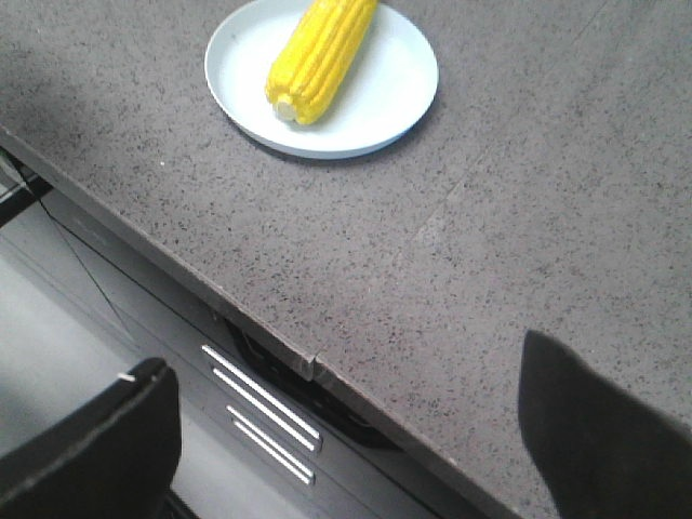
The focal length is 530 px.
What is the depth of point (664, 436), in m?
0.08
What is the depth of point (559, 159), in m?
0.42
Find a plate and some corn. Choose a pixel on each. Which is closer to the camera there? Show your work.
Plate: pixel (387, 89), depth ~ 43.9 cm
Corn: pixel (308, 70), depth ~ 37.8 cm
Compare the depths: 37.8 < 43.9
Closer: corn
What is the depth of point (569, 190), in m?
0.40
